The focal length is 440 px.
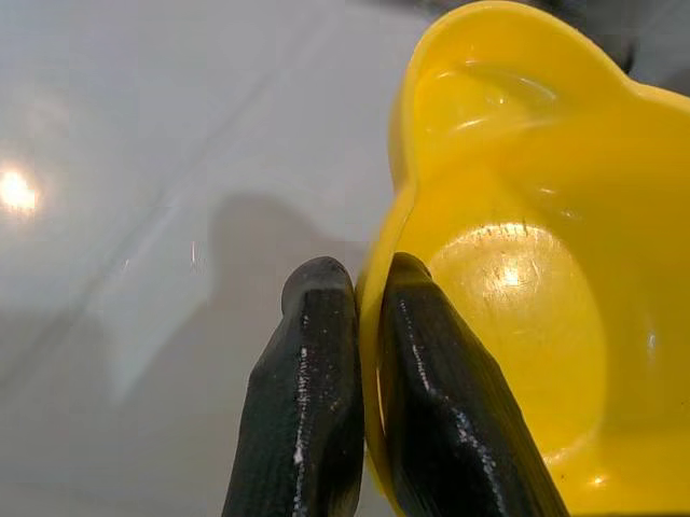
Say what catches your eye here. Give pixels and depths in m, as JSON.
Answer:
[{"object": "yellow bowl", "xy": [518, 270], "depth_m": 0.135}]

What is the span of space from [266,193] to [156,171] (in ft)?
0.13

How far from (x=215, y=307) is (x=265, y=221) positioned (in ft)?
0.14

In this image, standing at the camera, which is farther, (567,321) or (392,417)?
(567,321)

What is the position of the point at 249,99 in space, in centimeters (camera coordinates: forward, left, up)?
(19.4, 4.2, 6.9)

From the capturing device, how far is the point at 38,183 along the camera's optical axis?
134mm

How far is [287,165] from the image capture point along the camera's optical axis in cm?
18.5

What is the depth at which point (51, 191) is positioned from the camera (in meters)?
0.14

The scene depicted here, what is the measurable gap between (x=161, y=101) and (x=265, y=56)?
6.7cm

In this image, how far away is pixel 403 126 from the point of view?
9.4cm

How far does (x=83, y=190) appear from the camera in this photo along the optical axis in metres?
0.14

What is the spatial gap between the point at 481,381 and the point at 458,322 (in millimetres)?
11

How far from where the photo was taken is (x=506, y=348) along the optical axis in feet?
0.42

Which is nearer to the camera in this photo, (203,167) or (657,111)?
(657,111)

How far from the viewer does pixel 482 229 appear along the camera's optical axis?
135mm

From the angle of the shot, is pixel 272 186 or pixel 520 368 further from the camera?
pixel 272 186

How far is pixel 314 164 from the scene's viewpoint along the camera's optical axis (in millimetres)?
193

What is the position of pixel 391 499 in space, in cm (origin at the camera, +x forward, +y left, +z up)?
(7.0, -0.8, -4.0)
